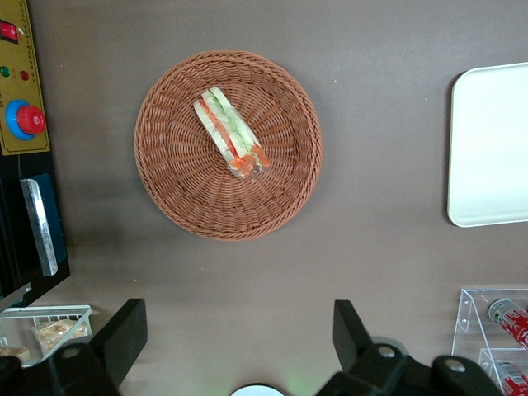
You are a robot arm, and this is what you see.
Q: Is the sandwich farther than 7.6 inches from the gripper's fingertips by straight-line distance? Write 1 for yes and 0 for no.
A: 1
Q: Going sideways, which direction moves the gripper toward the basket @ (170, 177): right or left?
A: left
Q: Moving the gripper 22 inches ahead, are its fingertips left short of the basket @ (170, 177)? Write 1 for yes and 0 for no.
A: 0
